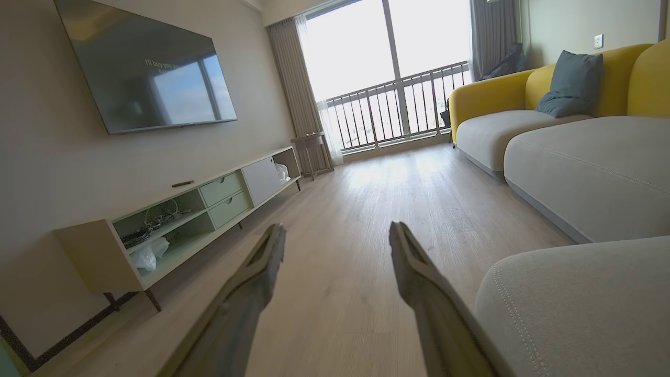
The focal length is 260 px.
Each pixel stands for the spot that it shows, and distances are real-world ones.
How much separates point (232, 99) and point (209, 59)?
1.252ft

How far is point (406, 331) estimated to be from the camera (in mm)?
762

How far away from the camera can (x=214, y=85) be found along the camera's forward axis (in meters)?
2.117

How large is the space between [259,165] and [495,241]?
160.7 cm

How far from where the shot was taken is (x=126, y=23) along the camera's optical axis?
1492mm

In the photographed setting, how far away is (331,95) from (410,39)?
1168 millimetres

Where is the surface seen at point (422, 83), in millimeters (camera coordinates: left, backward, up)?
(-1079, -3179, 1275)

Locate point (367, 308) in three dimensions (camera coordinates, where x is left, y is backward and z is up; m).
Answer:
(-0.115, -0.892, -0.415)

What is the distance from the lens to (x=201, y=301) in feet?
3.856

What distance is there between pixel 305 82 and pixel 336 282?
2.831m

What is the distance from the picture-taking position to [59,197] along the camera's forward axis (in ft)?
3.710

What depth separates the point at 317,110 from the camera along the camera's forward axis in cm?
332.7

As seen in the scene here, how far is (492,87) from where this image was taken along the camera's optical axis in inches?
85.52

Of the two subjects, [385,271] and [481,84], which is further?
[481,84]

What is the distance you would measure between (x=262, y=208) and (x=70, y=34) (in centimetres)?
165.6

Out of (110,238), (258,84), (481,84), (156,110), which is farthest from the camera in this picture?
(258,84)

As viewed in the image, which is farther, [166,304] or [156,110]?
[156,110]

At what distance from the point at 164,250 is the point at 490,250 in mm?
1525

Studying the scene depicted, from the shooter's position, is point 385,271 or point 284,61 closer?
point 385,271

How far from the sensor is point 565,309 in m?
0.326

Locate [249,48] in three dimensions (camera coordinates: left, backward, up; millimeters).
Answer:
(937, -2852, 1537)

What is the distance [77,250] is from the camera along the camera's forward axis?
1.106 meters

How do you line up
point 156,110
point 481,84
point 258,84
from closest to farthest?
1. point 156,110
2. point 481,84
3. point 258,84
